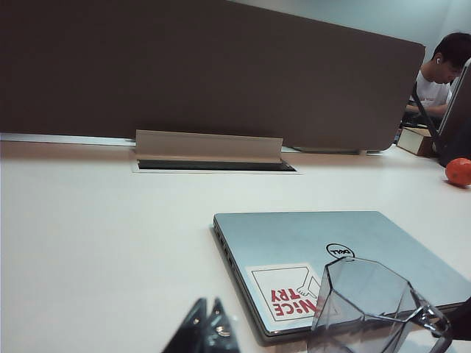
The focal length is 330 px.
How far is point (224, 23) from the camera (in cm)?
71.7
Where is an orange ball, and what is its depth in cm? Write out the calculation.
Location: (459, 170)
Opposite edges: (458, 158), (458, 186)
Span in pixels = 186 - 158 = 28 px
True span ≈ 7.7 cm
Depth = focal length * true span / span in pixels = 330 * 7.7 / 28 = 90.8 cm
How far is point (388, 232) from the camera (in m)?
0.56
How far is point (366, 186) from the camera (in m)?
0.80
